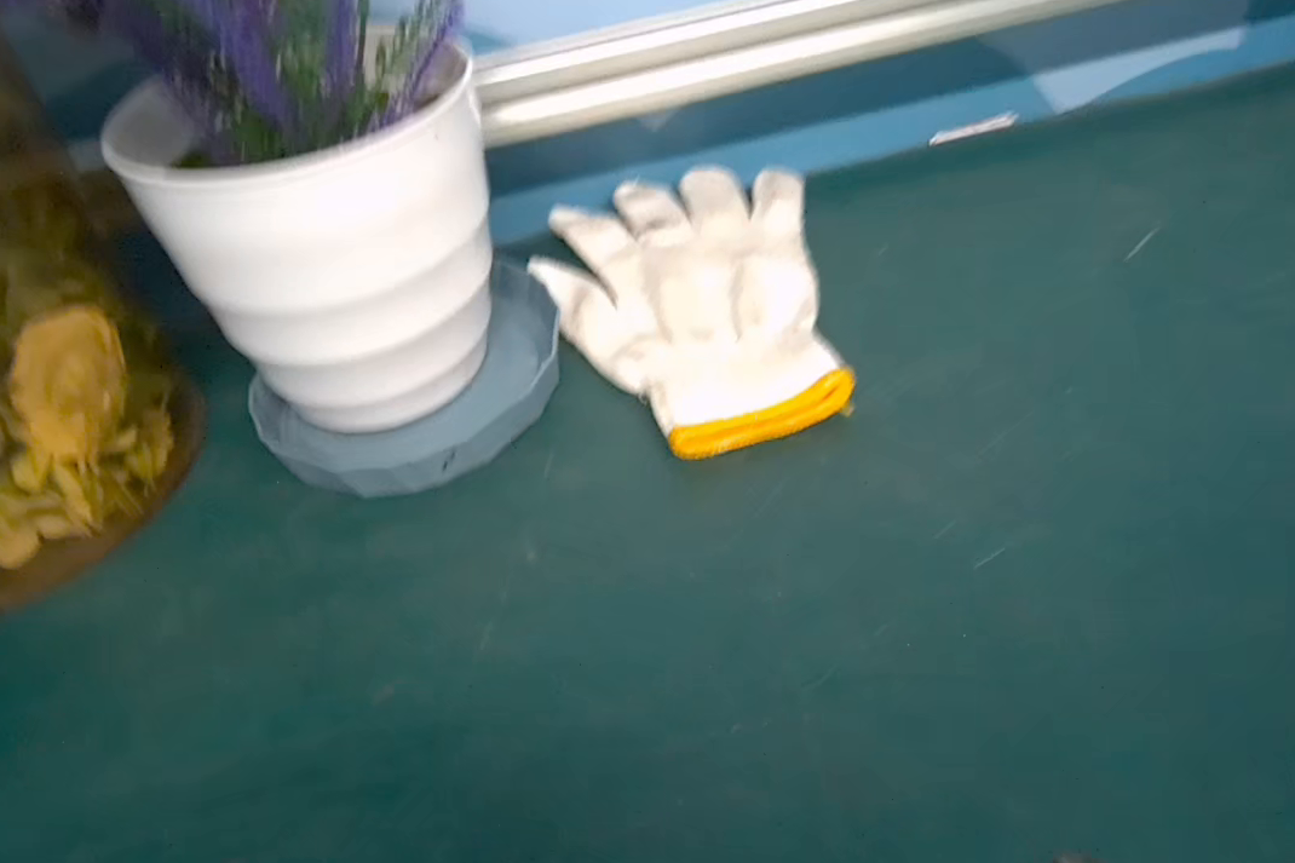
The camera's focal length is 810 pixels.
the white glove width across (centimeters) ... 10
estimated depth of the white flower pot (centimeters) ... 25
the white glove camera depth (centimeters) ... 33
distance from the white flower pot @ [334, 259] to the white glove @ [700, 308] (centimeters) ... 14
